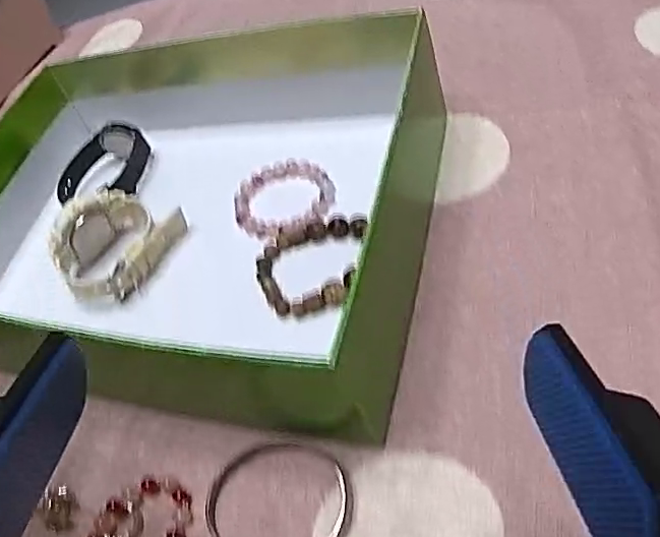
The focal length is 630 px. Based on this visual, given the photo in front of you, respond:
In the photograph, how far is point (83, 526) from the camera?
260 millimetres

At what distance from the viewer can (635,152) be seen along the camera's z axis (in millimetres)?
302

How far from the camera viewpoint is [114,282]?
1.079ft

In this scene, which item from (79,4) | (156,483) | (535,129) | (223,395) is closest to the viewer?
(223,395)

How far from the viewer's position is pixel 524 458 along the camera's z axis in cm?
23.1

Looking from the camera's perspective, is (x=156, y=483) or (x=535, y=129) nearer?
(x=156, y=483)

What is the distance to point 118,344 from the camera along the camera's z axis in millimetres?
226

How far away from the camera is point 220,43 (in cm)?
35.3

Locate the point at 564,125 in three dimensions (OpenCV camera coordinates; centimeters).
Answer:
(13.3, -7.7, 32.8)

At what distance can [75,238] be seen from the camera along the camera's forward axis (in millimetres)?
342

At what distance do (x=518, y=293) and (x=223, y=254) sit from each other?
0.517 ft

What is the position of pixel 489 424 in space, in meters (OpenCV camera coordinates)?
(0.064, 0.065, 0.244)

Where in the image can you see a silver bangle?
(279, 510)

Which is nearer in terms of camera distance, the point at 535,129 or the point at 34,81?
the point at 535,129

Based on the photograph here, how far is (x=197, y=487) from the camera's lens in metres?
0.262

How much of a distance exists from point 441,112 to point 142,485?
0.250 meters

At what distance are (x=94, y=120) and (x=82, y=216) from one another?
0.130 meters

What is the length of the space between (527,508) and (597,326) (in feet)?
0.276
